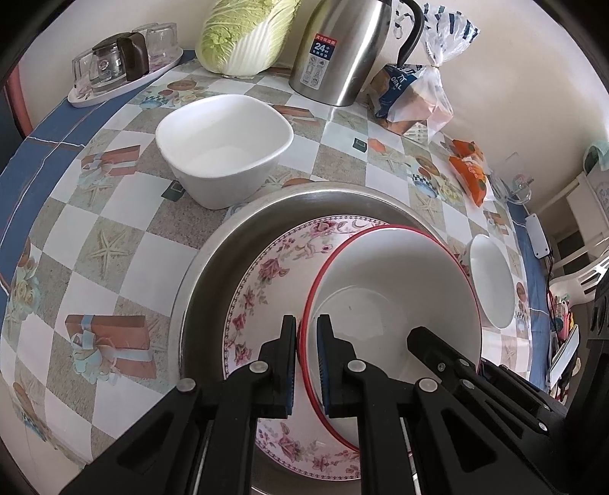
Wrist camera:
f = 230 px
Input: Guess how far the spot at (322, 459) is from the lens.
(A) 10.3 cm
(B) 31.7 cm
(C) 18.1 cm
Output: (A) 10.3 cm
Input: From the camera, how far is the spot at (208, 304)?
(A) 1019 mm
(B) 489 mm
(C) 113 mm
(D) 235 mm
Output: (C) 113 mm
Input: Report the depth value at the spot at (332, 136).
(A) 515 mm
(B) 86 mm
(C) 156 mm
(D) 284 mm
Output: (D) 284 mm
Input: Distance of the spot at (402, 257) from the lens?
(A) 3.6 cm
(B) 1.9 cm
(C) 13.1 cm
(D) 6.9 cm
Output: (C) 13.1 cm
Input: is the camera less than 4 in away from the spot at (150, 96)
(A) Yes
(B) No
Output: (B) No
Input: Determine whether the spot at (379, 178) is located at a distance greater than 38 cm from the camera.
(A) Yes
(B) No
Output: (B) No
